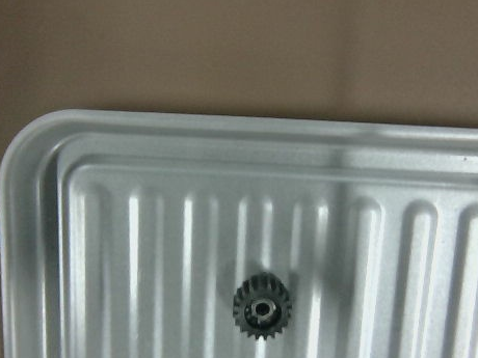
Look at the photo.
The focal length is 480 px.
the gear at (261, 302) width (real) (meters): 0.02
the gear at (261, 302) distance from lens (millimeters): 176
